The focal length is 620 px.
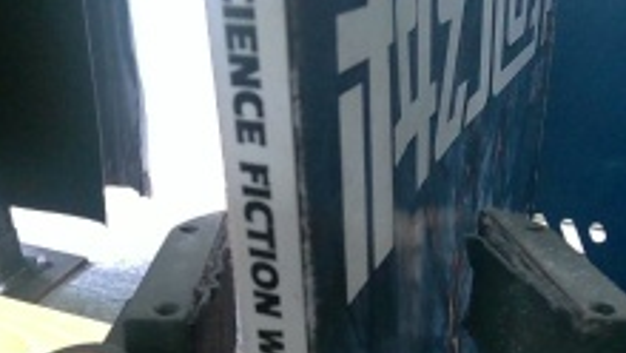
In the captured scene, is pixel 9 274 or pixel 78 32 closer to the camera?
pixel 78 32

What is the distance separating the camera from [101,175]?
1.39 meters

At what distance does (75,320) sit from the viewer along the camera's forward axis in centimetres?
39.3

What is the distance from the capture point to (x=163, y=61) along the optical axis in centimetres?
174.2

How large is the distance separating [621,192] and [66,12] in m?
1.25

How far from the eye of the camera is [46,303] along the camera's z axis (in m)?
1.41

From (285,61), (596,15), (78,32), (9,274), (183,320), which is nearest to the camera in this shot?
(285,61)

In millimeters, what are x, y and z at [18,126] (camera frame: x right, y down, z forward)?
(-652, -109, 1367)

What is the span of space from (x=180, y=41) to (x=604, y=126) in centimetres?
159.3

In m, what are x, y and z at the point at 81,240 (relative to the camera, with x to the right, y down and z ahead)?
(-0.636, 0.177, 1.676)

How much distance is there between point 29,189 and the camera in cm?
142.6

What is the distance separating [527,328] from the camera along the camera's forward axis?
0.274ft

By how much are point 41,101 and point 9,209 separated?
0.31m

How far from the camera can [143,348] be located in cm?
7.1

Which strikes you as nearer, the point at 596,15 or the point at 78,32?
the point at 596,15

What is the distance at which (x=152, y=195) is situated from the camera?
1.92 m

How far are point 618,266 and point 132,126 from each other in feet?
5.63

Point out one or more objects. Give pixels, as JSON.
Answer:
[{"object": "magazine", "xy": [385, 169]}]
